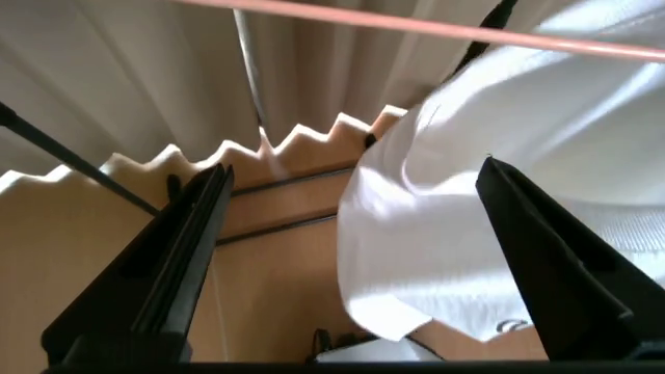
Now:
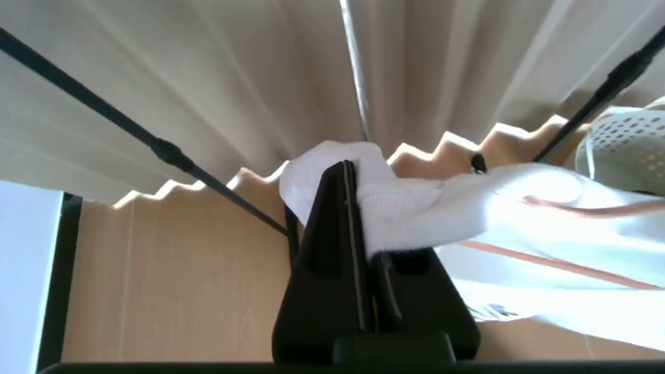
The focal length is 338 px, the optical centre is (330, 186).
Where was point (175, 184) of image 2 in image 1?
[18, 175]
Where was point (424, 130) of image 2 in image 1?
[318, 112]
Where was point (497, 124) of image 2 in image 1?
[386, 106]
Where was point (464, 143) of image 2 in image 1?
[358, 124]
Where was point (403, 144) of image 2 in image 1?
[298, 126]
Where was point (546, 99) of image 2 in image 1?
[427, 82]
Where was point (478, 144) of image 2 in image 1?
[370, 125]
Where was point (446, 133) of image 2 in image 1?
[340, 114]
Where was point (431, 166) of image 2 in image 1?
[327, 146]
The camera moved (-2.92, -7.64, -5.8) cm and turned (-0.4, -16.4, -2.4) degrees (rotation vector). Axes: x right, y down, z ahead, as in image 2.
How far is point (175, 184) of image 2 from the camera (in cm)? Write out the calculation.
Match in image 1: (18, 175)
Lens distortion: small
With the camera's turn undone = (18, 175) rotated by (0.4, 16.4, 2.4) degrees = (163, 166)
Parallax in y = 166 − 184 = -18 px
Pixels from centre = 166 − 186 = -20 px
Depth = (focal length × move down − pixels from centre × move ahead) ÷ parallax = (338 × (-7.64) − (-20) × (-5.8)) ÷ (-18) = (-2582.32 − 116) ÷ (-18) = -2698.32 ÷ (-18) = 149.9 cm
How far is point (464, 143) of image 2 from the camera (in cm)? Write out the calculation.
Match in image 1: (358, 124)
Lens distortion: small
With the camera's turn undone = (358, 124) rotated by (0.4, 16.4, 2.4) degrees = (464, 121)
Parallax in y = 121 − 143 = -22 px
Pixels from centre = 121 − 186 = -65 px
Depth = (focal length × move down − pixels from centre × move ahead) ÷ parallax = (338 × (-7.64) − (-65) × (-5.8)) ÷ (-22) = (-2582.32 − 377) ÷ (-22) = -2959.32 ÷ (-22) = 134.5 cm
